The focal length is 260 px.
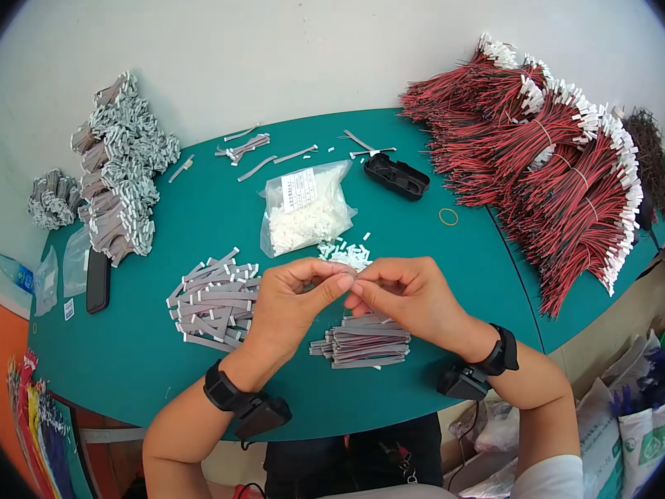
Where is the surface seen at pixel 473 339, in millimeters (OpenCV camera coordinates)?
(135, 88, 207)

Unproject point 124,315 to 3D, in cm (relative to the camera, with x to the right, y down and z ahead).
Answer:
(-34.1, 11.1, 30.4)

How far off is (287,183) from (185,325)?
25.1cm

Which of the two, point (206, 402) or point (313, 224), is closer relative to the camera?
point (206, 402)

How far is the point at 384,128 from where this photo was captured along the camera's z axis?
48.5cm

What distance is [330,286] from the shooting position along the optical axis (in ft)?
0.75

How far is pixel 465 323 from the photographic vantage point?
210 mm

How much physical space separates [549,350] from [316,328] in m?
0.36

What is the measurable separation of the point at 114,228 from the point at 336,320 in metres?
0.39

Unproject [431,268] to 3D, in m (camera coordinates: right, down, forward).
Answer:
(0.087, 0.017, 0.214)

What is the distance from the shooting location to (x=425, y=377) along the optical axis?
0.868 feet

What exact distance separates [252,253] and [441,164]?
35.5 cm

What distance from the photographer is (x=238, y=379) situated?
20.7cm

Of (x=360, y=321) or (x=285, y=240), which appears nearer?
(x=360, y=321)

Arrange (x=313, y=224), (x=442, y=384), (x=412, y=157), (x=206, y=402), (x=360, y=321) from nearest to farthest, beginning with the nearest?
(x=206, y=402) → (x=442, y=384) → (x=360, y=321) → (x=313, y=224) → (x=412, y=157)

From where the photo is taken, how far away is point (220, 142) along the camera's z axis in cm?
50.2

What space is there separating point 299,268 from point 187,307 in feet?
0.62

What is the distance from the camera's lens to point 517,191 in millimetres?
329

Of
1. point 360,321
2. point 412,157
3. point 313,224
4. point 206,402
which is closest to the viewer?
point 206,402

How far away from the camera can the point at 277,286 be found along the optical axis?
231mm

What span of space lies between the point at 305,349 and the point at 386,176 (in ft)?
0.96

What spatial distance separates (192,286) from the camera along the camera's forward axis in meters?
0.32

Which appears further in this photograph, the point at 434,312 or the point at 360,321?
the point at 360,321
